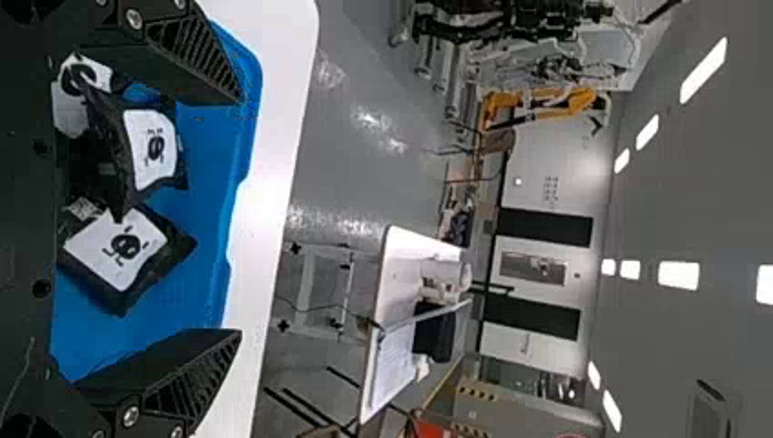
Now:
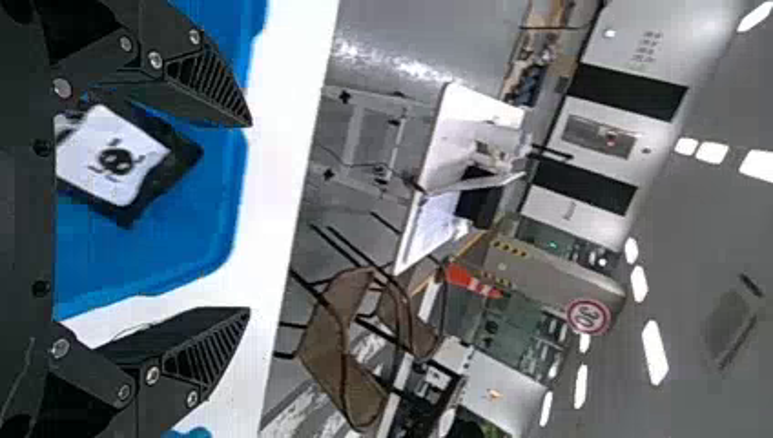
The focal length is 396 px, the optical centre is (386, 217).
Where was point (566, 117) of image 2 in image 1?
[499, 254]
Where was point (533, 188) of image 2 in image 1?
[485, 325]
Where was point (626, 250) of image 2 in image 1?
[590, 377]
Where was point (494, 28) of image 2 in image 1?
[421, 184]
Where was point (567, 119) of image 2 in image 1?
[501, 256]
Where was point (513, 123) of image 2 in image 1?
[452, 256]
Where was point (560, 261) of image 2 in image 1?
[529, 398]
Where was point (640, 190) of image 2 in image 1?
[584, 313]
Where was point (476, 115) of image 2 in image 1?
[418, 254]
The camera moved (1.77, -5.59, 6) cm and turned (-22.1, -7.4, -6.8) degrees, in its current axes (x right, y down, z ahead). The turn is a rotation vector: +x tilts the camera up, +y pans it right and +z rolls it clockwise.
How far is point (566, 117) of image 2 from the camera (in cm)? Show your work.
Same point in image 1: (499, 254)
Lens distortion: small
Without the rotation = (499, 254) rotated by (22.1, 7.4, 6.8) degrees = (566, 114)
Shift in y = 114 - 117 = -3 px, too small to triangulate
Depth ≈ 875.8 cm
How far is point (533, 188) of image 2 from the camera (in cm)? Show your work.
Same point in image 1: (485, 325)
Lens distortion: small
Without the rotation = (485, 325) rotated by (22.1, 7.4, 6.8) degrees = (533, 185)
Shift in y = 185 - 188 = -3 px, too small to triangulate
Depth ≈ 951.9 cm
